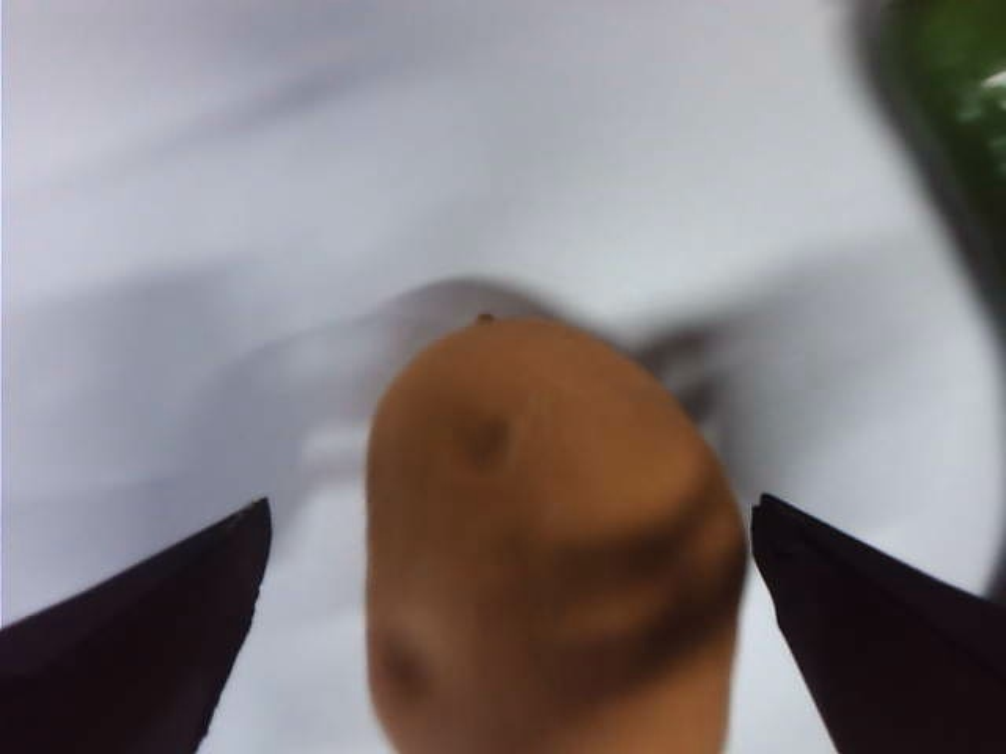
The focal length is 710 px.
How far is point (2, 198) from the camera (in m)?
0.16
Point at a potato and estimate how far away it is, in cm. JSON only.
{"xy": [550, 550], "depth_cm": 10.4}
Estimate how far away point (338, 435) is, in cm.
16.6
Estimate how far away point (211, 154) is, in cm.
15.9
